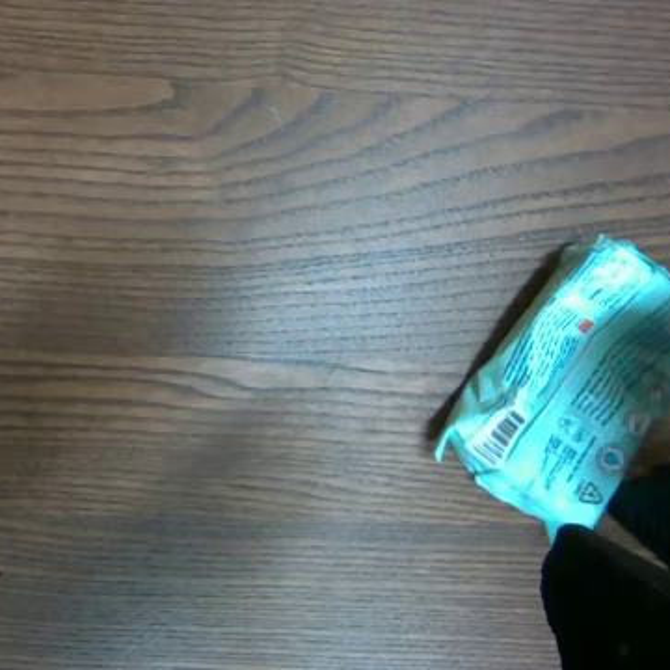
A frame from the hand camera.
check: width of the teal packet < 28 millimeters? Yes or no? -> No.
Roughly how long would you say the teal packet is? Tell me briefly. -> Roughly 116 millimeters.
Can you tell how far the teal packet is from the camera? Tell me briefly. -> Somewhere near 249 millimeters.
